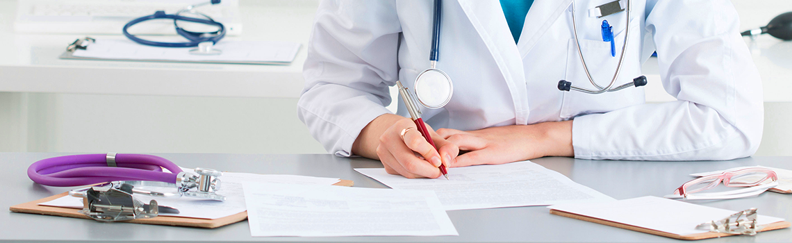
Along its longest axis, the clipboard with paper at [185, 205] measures 0.34 m.
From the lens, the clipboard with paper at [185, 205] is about 0.80 m away.
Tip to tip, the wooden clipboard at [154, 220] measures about 0.33 m.
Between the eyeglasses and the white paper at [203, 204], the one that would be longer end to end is the white paper.
